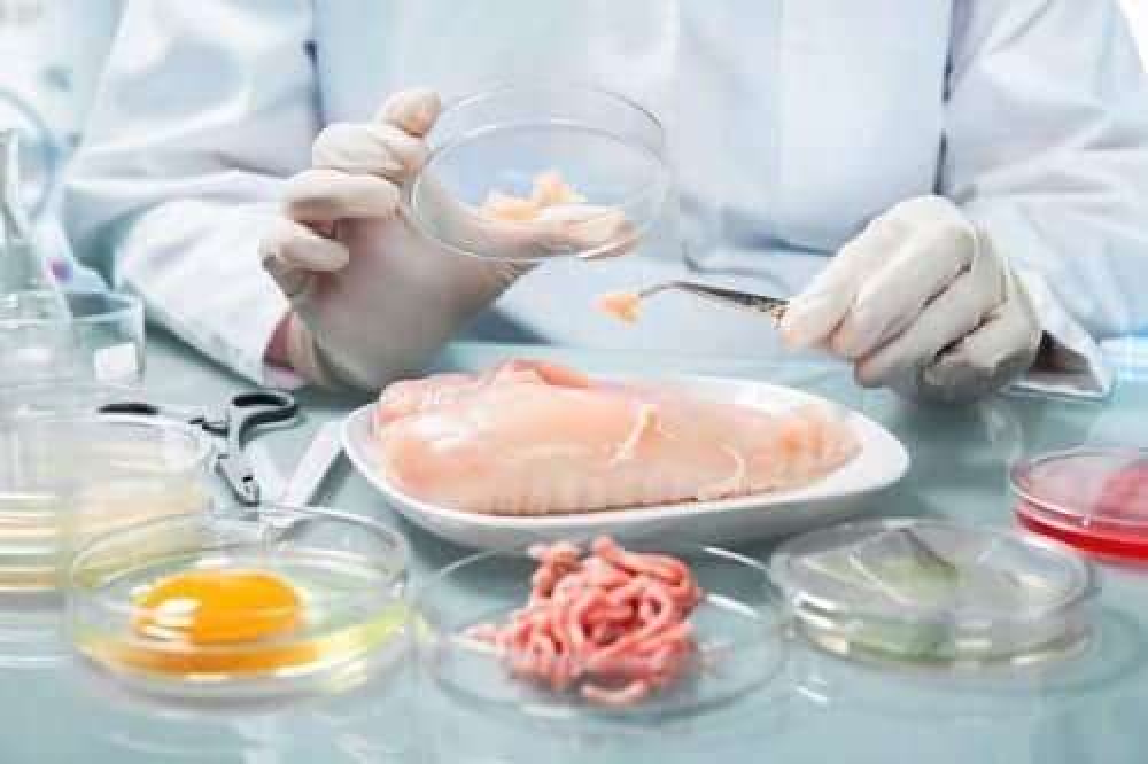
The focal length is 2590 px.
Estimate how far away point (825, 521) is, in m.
0.847
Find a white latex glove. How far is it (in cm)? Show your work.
Pixel: (384, 255)
Endpoints: (292, 365), (435, 95)
Apparent size = √((435 - 292)² + (365 - 95)²) = 306 px
True size ≈ 12.2 cm
Depth = focal length × true size / apparent size = 2590 × 12.2 / 306 = 103.3 cm
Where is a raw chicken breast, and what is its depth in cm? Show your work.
Pixel: (591, 443)
Endpoints: (375, 430), (857, 448)
Apparent size = √((857 - 375)² + (448 - 430)²) = 482 px
True size ≈ 15.8 cm
Depth = focal length × true size / apparent size = 2590 × 15.8 / 482 = 84.9 cm
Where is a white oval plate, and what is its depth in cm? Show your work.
Pixel: (664, 517)
Endpoints: (389, 503), (908, 466)
Apparent size = √((908 - 389)² + (503 - 466)²) = 520 px
True size ≈ 16.6 cm
Depth = focal length × true size / apparent size = 2590 × 16.6 / 520 = 82.7 cm
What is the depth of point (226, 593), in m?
0.760
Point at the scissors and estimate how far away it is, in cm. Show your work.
Pixel: (226, 427)
Endpoints: (102, 407), (290, 418)
Apparent size = √((290 - 102)² + (418 - 407)²) = 188 px
True size ≈ 7.0 cm
Depth = focal length × true size / apparent size = 2590 × 7.0 / 188 = 96.4 cm
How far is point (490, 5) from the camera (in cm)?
120.3
